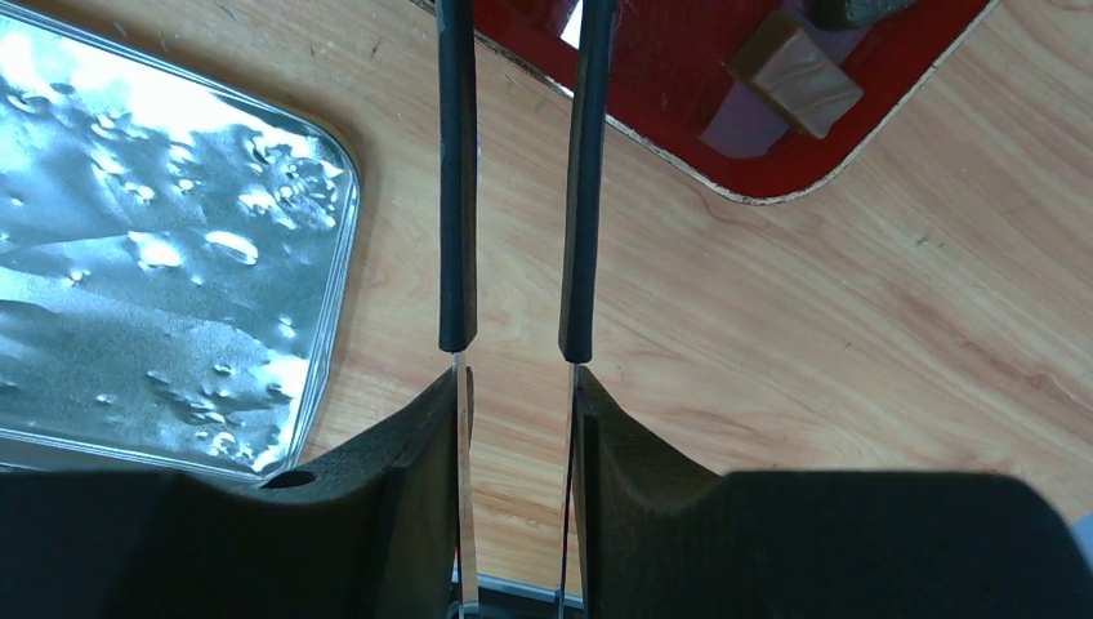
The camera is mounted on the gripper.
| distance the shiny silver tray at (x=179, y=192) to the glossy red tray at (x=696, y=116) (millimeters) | 171 |
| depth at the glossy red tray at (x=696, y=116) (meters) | 0.18 |
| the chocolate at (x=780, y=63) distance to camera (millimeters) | 158 |
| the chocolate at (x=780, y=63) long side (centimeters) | 4 |
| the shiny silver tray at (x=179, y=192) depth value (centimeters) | 18 |
